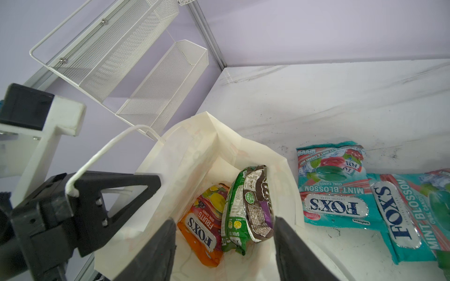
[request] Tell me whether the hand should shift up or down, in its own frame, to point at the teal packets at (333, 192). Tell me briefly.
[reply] It's down.
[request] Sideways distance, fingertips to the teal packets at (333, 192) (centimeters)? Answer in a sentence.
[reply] Taken left-right from the claw, the teal packets at (333, 192) is located 21.7 cm right.
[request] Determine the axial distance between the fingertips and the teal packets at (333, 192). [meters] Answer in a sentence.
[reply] The gripper's remaining advance to be level with the teal packets at (333, 192) is 0.162 m.
